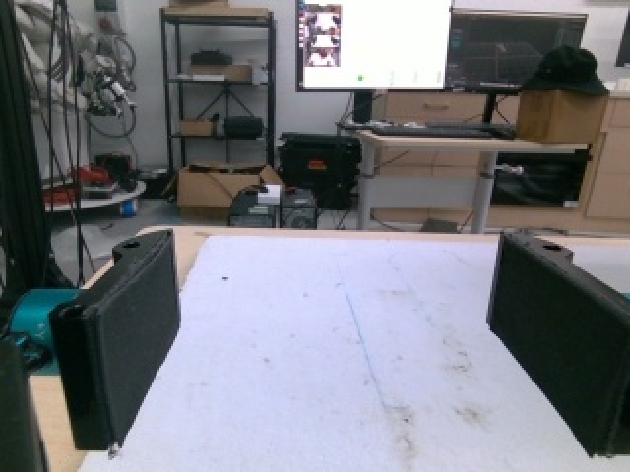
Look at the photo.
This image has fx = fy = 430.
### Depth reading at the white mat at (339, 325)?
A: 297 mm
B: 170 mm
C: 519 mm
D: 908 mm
A

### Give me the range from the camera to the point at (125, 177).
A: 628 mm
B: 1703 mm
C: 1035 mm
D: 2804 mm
D

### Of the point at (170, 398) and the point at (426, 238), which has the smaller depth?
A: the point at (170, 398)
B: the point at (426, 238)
A

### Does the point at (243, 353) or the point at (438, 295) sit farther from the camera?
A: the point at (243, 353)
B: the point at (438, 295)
B

